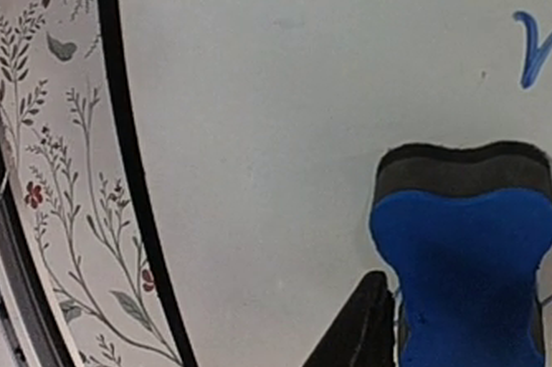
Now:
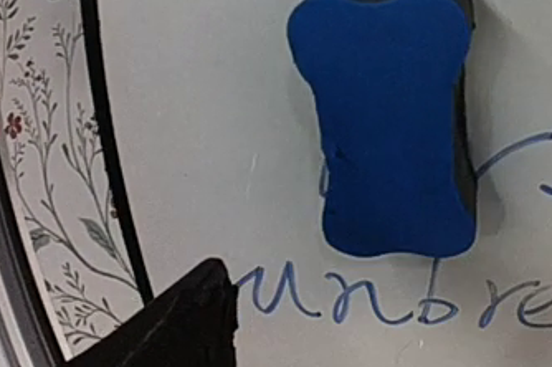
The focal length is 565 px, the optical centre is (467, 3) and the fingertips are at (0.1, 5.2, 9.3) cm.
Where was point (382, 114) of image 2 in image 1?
[467, 289]
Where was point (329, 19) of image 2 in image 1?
[414, 214]
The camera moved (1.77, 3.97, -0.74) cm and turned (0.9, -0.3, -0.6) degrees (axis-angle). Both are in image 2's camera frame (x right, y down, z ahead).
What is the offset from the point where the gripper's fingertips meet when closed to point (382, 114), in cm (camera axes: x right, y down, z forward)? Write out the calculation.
In image 1: (467, 289)
Lens distortion: too large to triangulate
Depth ≈ 11.7 cm
Right of the camera = (x - centre x) * depth / focal length = (382 - 467) * 11.7 / 565 = -1.8 cm
Down from the camera = (y - centre y) * depth / focal length = (114 - 3) * 11.7 / 565 = 2.3 cm
From the fingertips = (right, down, depth) - fingertips = (-1.8, 2.3, 11.7) - (0.1, 5.2, 9.3) = (-1.9, -2.9, 2.4) cm
Would the fingertips close on that exact spot? no
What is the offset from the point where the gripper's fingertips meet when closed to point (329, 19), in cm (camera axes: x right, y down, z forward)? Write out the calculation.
In image 1: (414, 214)
Lens distortion: noticeable, but triangulation still works here
Without the rotation = (414, 214) rotated by (-0.9, 0.3, 0.6) degrees = (414, 224)
Parallax in y = 224 - 19 = 205 px
Pixels from centre = 224 - 3 = 221 px
Depth = (focal length * move down - pixels from centre * move ahead) / parallax = (565 * 3.97 - 221 * (-0.74)) / 205 = (2243.05 - (-163.54)) / 205 = 2406.59 / 205 = 11.7 cm
Right of the camera = (x - centre x) * depth / focal length = (329 - 467) * 11.7 / 565 = -2.9 cm
Down from the camera = (y - centre y) * depth / focal length = (19 - 3) * 11.7 / 565 = 0.3 cm
From the fingertips = (right, down, depth) - fingertips = (-2.9, 0.3, 11.7) - (0.1, 5.2, 9.3) = (-3.0, -4.9, 2.4) cm
Would the fingertips close on that exact spot? no
